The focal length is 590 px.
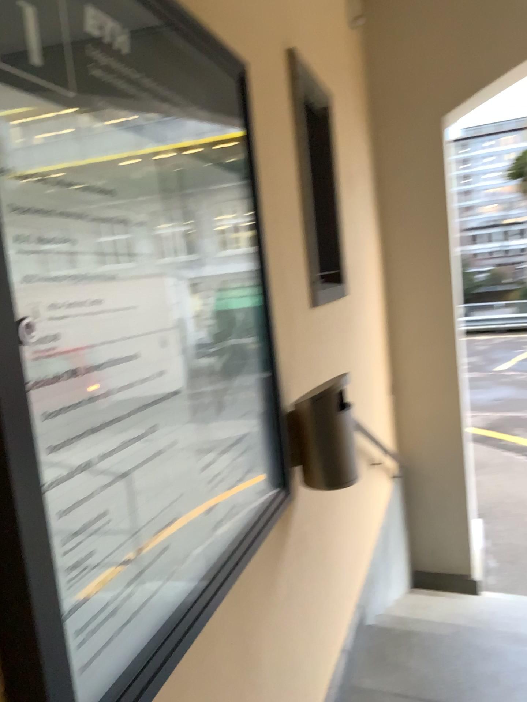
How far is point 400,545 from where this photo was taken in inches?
139

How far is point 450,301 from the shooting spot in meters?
3.91

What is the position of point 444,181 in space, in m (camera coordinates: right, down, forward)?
(1.19, -1.06, 3.82)

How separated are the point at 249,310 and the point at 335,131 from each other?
1.68 metres

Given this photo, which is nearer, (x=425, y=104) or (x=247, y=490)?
(x=247, y=490)

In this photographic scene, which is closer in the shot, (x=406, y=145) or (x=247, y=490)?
(x=247, y=490)

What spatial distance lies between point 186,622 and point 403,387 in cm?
325

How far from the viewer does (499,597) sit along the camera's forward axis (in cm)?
352

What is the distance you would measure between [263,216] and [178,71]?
0.60m

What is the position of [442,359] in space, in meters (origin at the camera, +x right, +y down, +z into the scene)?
(1.22, 0.11, 3.99)

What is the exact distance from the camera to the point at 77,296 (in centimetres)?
81

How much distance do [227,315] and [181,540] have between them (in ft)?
1.66

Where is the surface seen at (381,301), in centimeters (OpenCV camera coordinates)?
(82, -29, 406)

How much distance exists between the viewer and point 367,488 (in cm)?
281

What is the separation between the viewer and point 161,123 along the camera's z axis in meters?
1.10

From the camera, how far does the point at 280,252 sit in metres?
1.99

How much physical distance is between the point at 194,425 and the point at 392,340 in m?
3.11

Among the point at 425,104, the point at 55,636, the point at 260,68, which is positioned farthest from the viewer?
the point at 425,104

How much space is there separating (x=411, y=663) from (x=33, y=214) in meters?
2.13

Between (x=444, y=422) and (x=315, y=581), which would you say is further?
(x=444, y=422)

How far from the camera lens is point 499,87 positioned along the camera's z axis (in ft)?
11.9

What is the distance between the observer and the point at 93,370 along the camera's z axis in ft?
2.69

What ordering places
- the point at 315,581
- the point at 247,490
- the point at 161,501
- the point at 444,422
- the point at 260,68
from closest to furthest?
the point at 161,501 < the point at 247,490 < the point at 260,68 < the point at 315,581 < the point at 444,422
